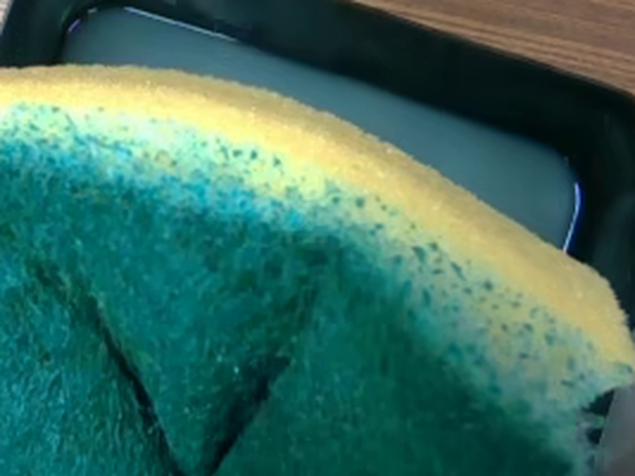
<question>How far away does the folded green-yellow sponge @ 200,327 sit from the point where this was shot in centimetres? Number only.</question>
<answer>6.3</answer>
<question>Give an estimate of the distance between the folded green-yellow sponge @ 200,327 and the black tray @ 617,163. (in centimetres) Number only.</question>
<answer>20.4</answer>
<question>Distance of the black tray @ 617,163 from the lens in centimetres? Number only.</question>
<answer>24.2</answer>
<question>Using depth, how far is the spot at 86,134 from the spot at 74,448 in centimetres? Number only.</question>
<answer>3.0</answer>
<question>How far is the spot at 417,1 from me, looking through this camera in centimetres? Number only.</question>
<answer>26.6</answer>
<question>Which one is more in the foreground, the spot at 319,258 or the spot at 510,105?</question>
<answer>spot at 319,258</answer>
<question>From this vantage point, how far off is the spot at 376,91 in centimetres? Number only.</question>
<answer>25.5</answer>
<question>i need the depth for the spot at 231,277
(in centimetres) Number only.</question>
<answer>6.0</answer>
